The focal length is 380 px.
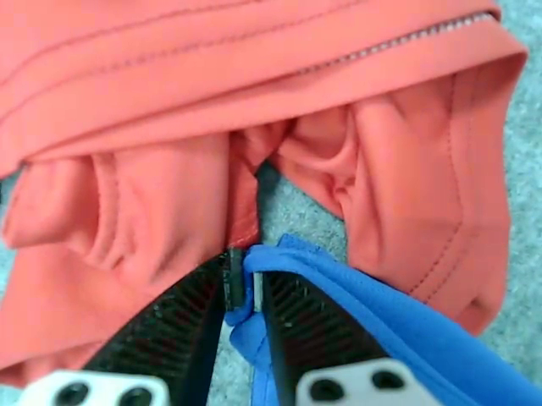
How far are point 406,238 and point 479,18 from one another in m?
0.059

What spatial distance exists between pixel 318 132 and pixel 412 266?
0.049 metres

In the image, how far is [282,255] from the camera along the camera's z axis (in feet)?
0.379

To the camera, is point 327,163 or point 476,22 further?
point 327,163

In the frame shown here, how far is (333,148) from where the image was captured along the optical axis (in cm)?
11.6

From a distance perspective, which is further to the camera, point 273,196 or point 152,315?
point 273,196

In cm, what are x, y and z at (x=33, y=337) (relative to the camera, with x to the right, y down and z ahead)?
(-5.8, 3.6, 9.9)

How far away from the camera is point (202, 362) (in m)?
0.090

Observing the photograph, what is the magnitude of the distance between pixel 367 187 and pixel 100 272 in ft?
0.258

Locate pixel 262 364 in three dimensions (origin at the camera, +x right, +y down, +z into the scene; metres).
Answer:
(0.001, 0.052, 0.122)

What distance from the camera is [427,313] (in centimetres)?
11.0

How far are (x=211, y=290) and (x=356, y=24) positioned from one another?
0.078 meters

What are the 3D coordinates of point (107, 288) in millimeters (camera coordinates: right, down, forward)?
(-41, 24, 104)

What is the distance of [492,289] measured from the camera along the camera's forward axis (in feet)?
0.389

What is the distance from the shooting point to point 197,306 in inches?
3.92

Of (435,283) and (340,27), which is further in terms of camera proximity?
(435,283)

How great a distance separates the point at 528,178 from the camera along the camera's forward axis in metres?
0.124

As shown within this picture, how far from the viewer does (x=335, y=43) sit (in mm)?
94

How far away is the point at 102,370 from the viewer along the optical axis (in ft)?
0.258

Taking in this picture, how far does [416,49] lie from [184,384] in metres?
0.092
